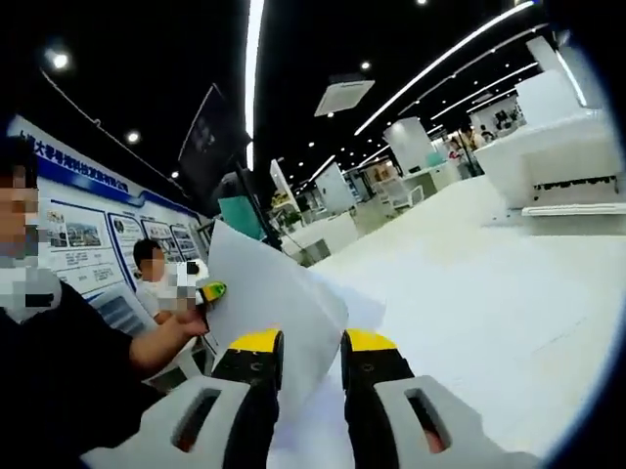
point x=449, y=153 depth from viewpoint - 316.6 centimetres
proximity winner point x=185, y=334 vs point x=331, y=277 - point x=185, y=334
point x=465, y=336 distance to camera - 14.0 centimetres
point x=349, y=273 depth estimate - 47.3 centimetres
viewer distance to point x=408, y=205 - 307.4 centimetres
